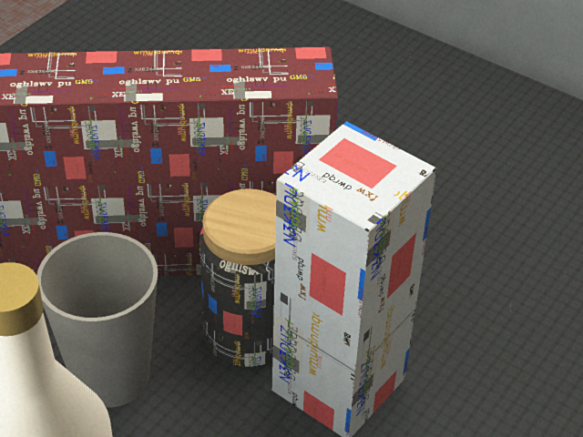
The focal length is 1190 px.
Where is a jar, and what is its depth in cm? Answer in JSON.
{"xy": [239, 276], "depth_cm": 81.1}
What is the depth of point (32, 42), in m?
1.16
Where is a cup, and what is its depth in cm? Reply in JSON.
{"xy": [97, 291], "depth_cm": 85.8}
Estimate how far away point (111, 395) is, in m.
0.85
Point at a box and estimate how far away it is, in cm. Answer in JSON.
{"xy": [347, 275], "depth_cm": 73.1}
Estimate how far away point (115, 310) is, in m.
0.87
